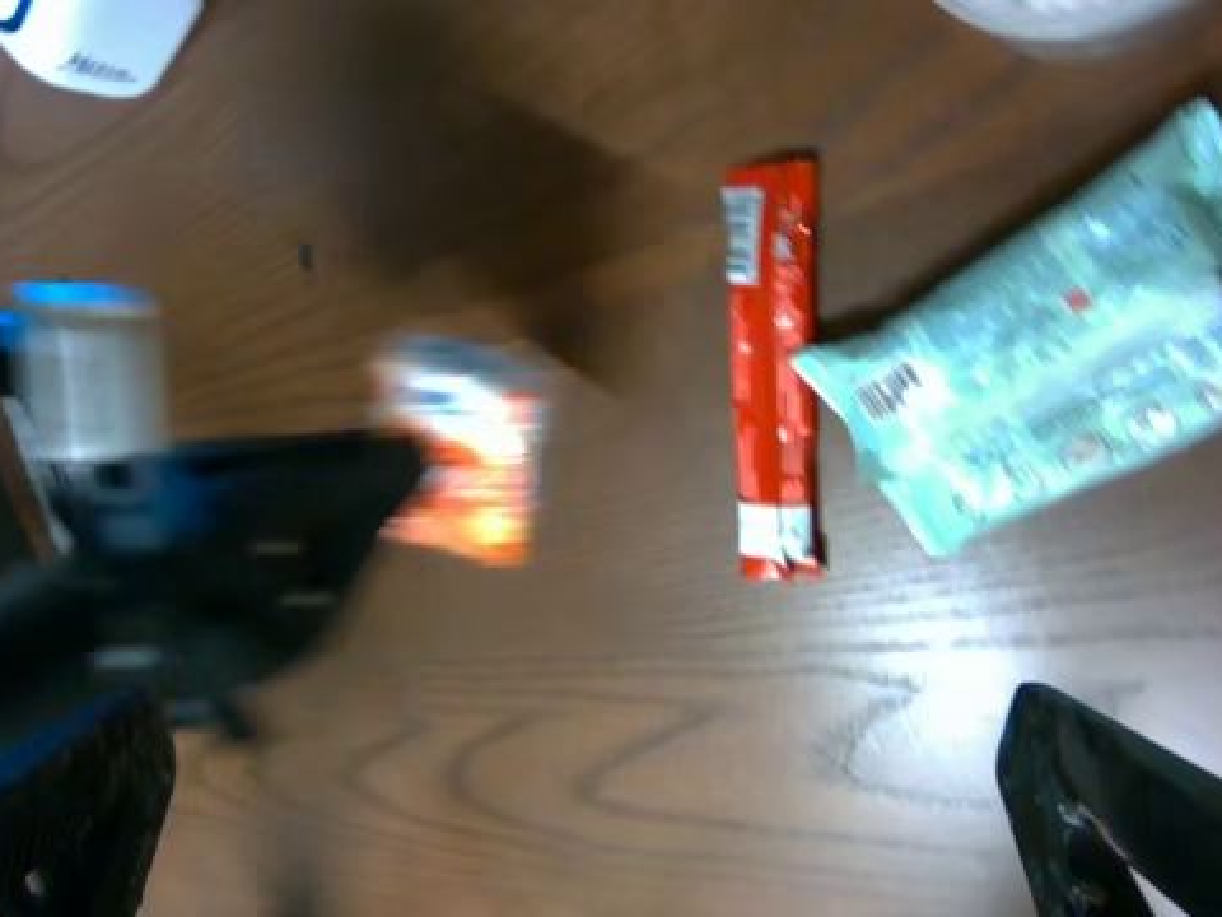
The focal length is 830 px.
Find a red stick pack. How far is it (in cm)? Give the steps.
Position in the image: (772, 187)
Edge pixels: (769, 164), (775, 579)
Span in the image = sqrt((775 - 769)^2 + (579 - 164)^2) = 415 px
Physical span: about 15.3 cm
Distance from the camera = focal length * physical span / span in the image = 830 * 15.3 / 415 = 30.6 cm
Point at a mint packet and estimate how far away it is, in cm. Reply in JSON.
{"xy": [1146, 319], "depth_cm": 22.3}
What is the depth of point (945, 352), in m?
0.251
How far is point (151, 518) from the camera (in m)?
0.224
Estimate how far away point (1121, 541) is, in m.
0.263
